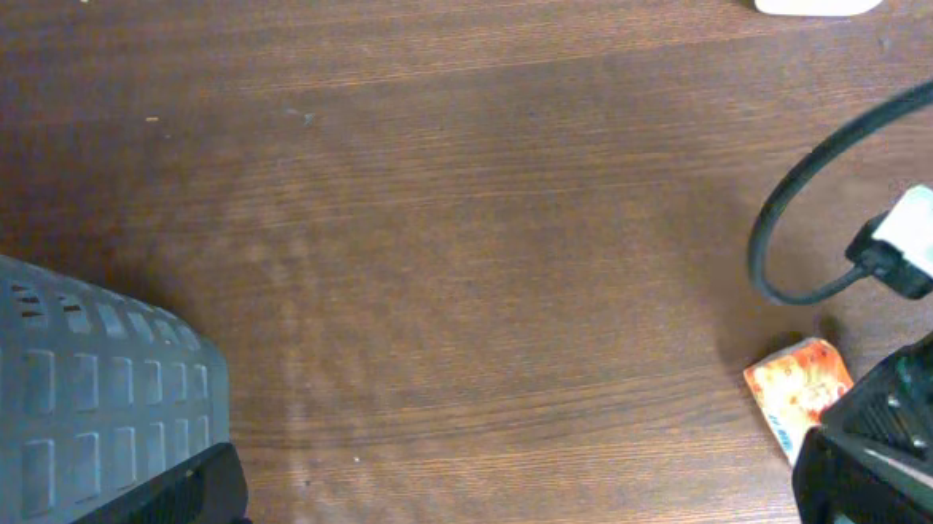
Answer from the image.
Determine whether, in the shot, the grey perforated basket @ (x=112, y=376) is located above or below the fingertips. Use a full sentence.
In the shot, the grey perforated basket @ (x=112, y=376) is above the fingertips.
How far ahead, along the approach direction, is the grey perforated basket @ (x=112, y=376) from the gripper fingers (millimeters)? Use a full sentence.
The approach-axis offset between the TCP and the grey perforated basket is 126 millimeters.
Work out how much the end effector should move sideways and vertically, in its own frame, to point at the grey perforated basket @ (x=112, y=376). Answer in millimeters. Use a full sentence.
The in-plane displacement from the gripper axis to the grey perforated basket @ (x=112, y=376) amounts to 185 millimeters left and 71 millimeters down.
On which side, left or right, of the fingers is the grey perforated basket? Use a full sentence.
To bring the tool in line with the grey perforated basket, nudge it left.
